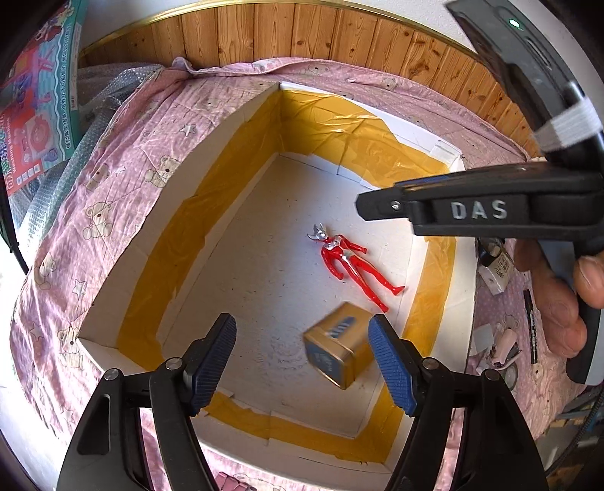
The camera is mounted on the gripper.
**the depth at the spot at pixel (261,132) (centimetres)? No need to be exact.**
23 cm

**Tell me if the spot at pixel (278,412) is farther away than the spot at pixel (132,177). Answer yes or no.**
no

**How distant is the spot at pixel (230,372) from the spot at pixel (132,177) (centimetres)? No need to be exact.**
29 cm

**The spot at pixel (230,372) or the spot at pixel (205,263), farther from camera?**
the spot at pixel (205,263)

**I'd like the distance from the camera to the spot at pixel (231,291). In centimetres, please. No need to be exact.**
21 cm

